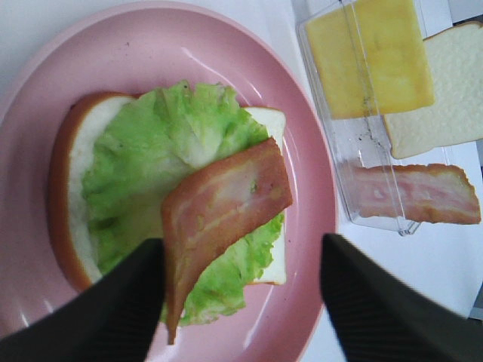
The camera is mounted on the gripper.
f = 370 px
(1) The plate at (138, 47), left of the hand or right of it?
Solution: Left
(2) Find the distance between the plate at (138, 47) and the camera.
Solution: About 18.3 cm
